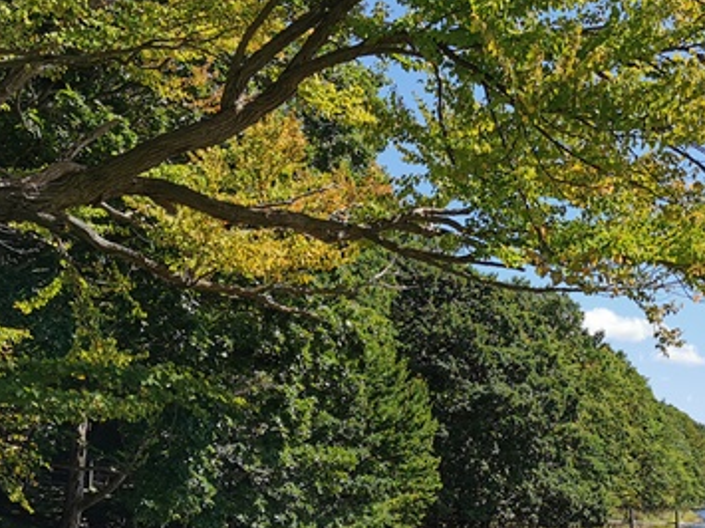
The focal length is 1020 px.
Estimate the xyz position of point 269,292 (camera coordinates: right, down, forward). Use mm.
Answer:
(-1045, 384, 13444)

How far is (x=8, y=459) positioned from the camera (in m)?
12.8

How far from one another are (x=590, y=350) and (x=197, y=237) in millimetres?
68222

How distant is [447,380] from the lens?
50.5 m

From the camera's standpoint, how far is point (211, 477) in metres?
29.6

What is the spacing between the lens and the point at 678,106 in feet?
24.4

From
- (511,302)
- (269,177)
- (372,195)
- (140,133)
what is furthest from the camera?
(511,302)

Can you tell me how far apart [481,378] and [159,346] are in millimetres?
29118

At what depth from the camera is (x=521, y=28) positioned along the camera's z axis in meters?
7.38

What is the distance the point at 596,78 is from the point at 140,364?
11.1 metres

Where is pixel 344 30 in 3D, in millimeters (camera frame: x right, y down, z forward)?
(-46, -2120, 9615)

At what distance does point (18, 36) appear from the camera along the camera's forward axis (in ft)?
38.8

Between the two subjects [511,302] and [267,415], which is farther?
[511,302]

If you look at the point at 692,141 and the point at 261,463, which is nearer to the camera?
the point at 692,141

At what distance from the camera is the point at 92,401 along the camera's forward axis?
13.4m

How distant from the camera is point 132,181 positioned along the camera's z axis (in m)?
9.84

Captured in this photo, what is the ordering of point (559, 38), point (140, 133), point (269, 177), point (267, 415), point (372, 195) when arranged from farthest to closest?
point (267, 415)
point (140, 133)
point (269, 177)
point (372, 195)
point (559, 38)

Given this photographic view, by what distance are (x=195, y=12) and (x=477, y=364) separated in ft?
135

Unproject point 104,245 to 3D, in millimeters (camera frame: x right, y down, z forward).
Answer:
(-2798, -194, 12226)

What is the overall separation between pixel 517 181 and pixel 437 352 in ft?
141

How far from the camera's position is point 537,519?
58.4m

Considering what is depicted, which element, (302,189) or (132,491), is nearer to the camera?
(302,189)

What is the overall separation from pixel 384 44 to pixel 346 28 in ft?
2.32
